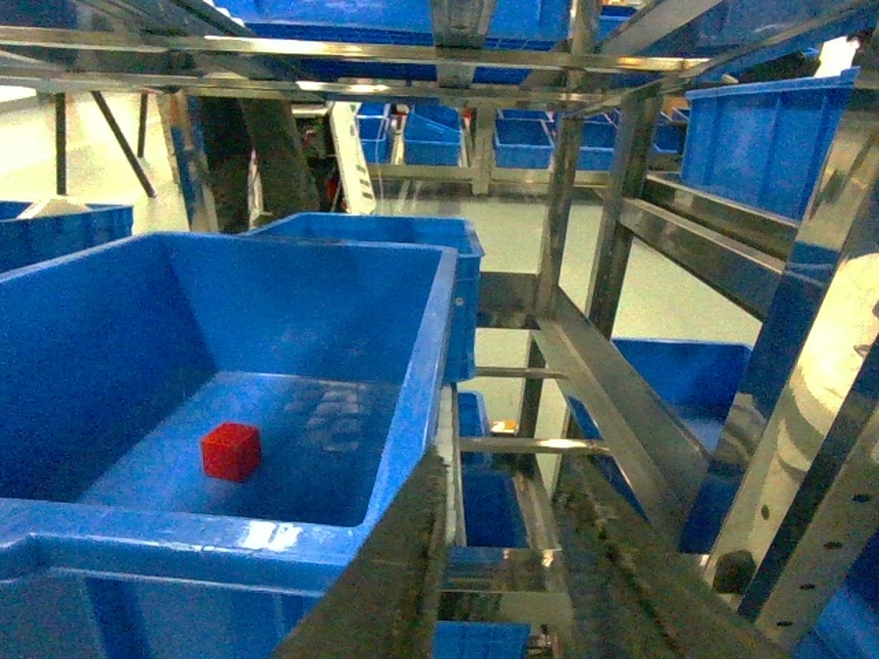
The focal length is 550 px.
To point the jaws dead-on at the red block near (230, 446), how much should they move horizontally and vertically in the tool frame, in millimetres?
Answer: The gripper should go 198 millimetres to the left and 239 millimetres down.
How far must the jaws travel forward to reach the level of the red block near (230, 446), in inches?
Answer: I'd say 10.9 inches.
